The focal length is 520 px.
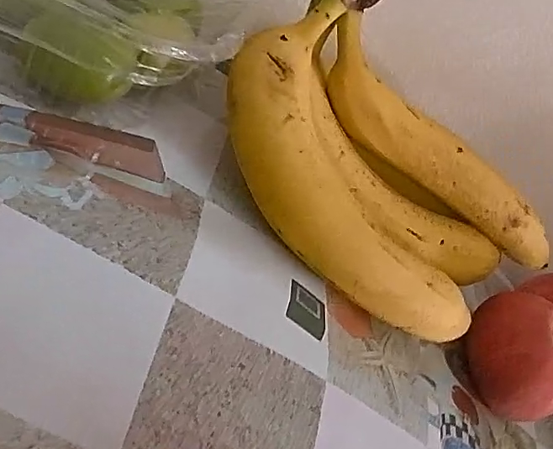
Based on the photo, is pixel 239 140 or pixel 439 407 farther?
pixel 439 407

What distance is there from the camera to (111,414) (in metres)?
0.14

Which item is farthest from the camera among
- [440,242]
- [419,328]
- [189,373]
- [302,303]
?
[440,242]

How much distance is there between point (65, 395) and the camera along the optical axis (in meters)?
0.13

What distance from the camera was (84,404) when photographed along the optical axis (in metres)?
0.13

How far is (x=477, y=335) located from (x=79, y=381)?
0.722 ft

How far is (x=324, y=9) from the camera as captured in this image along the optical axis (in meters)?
0.23

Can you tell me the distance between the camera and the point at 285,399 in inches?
6.99

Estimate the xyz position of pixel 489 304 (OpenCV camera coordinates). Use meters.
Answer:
(0.124, 0.037, 0.281)

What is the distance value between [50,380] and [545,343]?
0.802ft

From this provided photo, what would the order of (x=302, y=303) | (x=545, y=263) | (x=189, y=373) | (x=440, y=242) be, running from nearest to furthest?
(x=189, y=373) < (x=302, y=303) < (x=440, y=242) < (x=545, y=263)

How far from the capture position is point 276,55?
21.7 cm

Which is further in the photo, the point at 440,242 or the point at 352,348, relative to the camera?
the point at 440,242

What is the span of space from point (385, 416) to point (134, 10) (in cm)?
20.0

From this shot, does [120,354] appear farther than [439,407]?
No

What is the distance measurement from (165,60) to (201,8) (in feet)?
0.19

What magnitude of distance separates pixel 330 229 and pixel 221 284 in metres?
0.05

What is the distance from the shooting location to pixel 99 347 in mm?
146

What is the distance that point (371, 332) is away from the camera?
0.784ft

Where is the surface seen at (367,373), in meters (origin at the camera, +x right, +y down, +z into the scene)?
(0.041, 0.062, 0.215)

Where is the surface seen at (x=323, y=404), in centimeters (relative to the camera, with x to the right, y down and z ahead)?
(1.9, 6.7, 18.8)

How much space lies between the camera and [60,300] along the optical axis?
147 millimetres

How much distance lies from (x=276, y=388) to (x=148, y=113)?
0.459 ft
